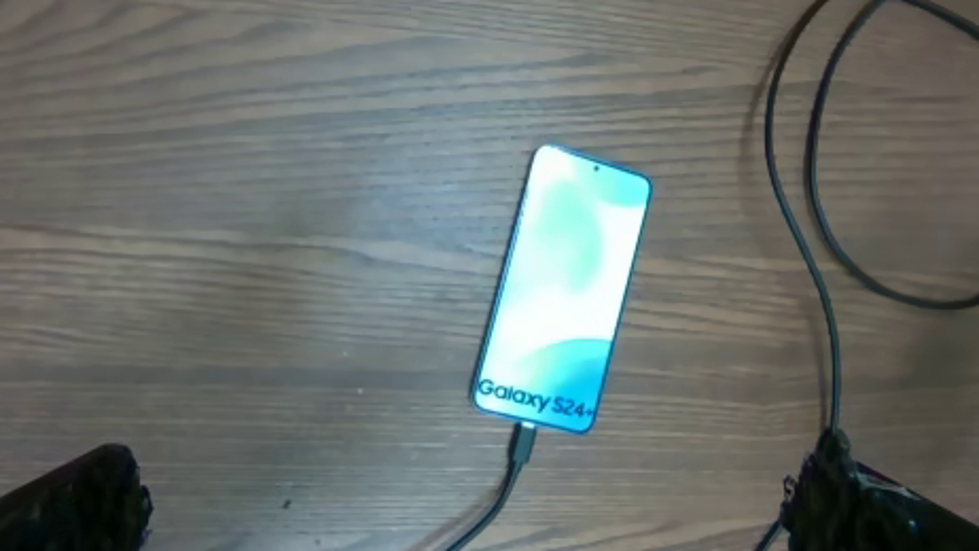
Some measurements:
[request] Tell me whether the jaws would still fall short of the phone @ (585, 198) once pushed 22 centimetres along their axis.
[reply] Yes.
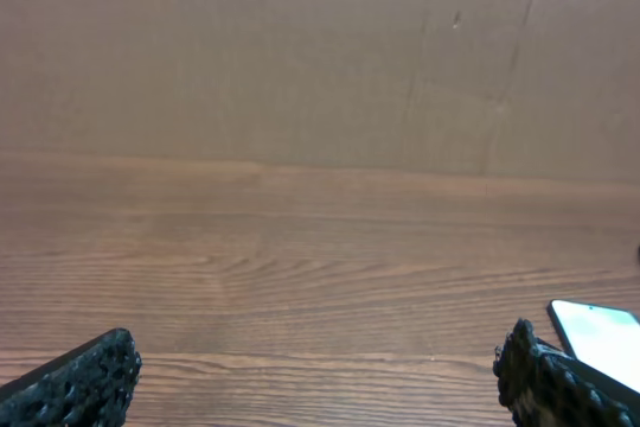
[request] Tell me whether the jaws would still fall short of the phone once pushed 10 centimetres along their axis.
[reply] Yes.
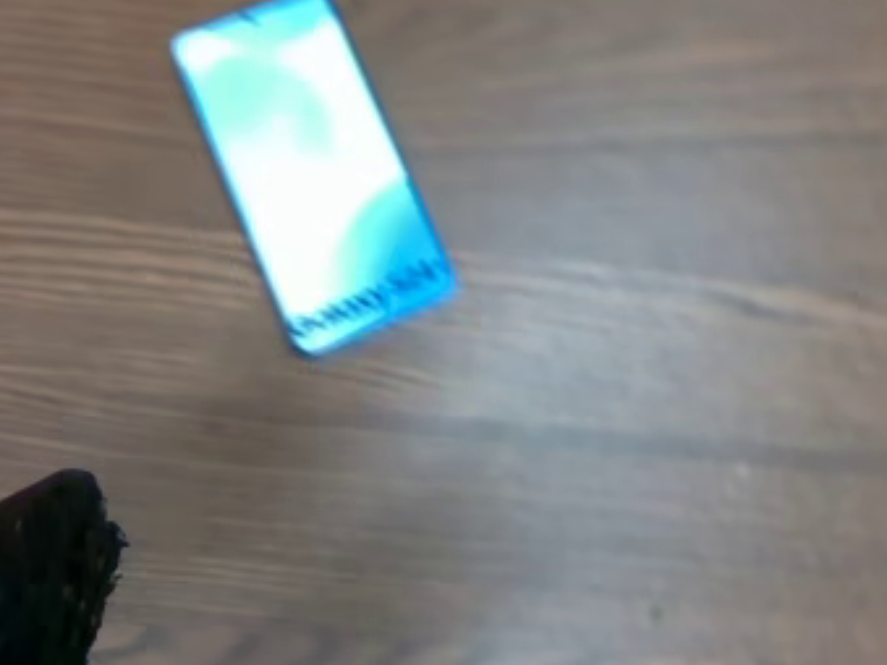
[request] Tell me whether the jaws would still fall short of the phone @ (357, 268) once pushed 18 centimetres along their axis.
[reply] Yes.
